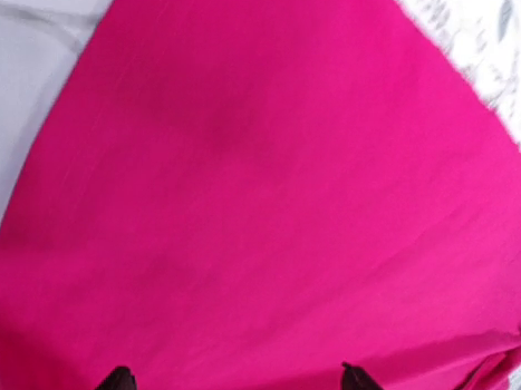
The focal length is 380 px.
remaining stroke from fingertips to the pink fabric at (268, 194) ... 0.067 meters.
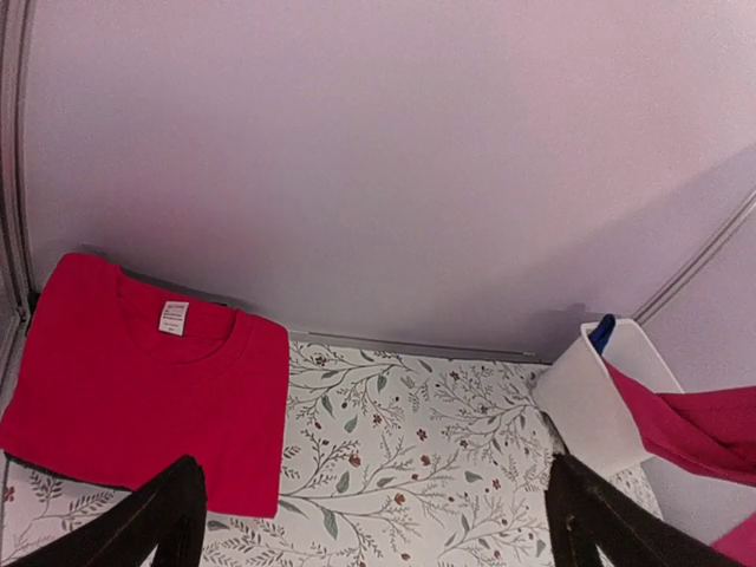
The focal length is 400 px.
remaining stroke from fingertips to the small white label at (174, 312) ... 0.251 meters.
